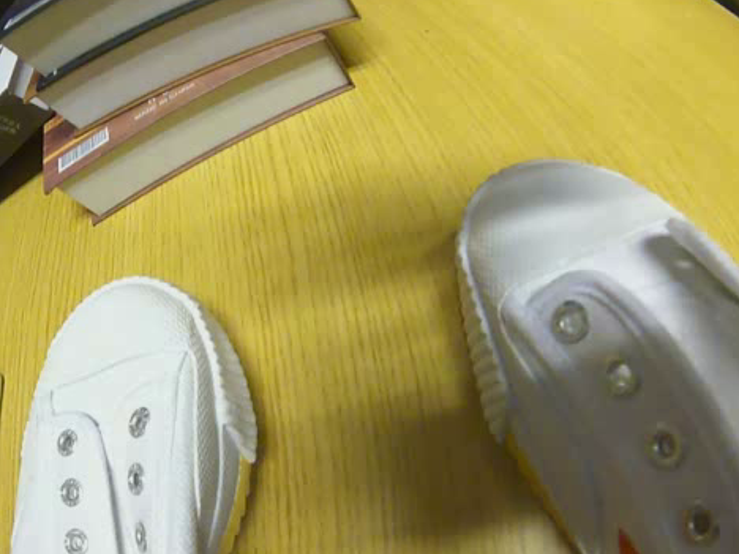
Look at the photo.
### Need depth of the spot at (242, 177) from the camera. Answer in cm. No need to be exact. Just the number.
25

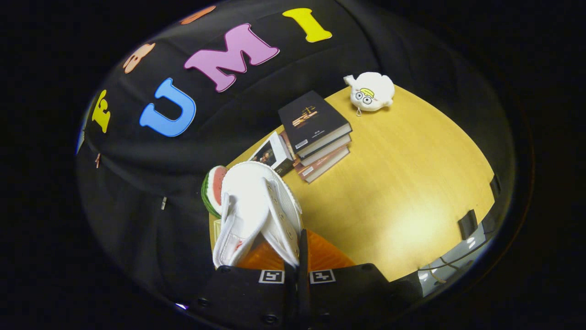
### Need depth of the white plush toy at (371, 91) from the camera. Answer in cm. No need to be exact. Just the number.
39

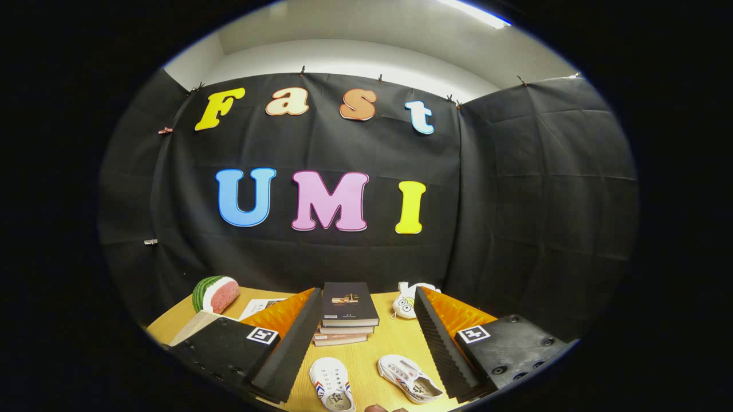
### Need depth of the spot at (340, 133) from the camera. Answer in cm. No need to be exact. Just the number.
82

